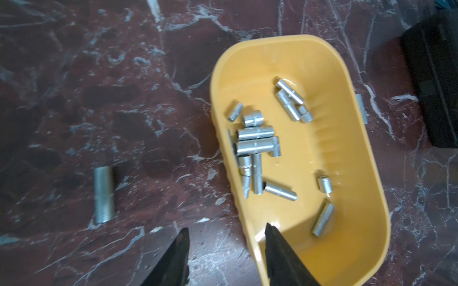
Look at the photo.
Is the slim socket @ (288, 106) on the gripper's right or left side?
The answer is right.
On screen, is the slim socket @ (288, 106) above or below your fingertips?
In the frame, the slim socket @ (288, 106) is above the fingertips.
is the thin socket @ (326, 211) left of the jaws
no
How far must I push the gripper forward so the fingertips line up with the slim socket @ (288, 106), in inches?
Approx. 6.1 in.
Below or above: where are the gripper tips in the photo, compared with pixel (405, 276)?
In the photo, the gripper tips are above pixel (405, 276).
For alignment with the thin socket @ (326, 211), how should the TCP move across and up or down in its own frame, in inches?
Shift 5.4 in right and 3.7 in down.
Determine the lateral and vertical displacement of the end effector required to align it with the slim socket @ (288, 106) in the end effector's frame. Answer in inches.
It's 3.3 in right and 1.2 in up.
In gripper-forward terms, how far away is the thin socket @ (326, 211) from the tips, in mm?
Around 95 mm forward.
